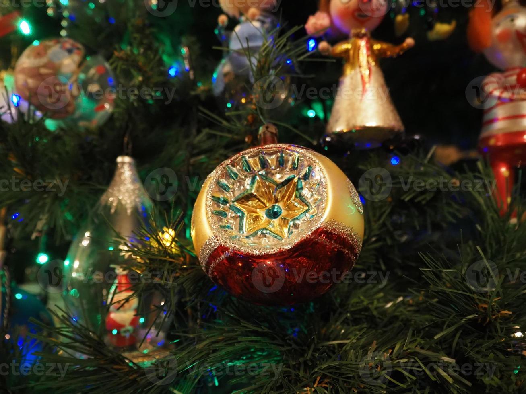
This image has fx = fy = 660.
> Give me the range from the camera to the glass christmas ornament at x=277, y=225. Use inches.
~11 inches
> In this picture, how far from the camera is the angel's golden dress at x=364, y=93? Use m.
~0.37 metres
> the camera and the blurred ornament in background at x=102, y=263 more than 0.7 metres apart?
No
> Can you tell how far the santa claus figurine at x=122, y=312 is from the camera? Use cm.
~34 centimetres
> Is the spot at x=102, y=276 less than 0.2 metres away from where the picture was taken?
No
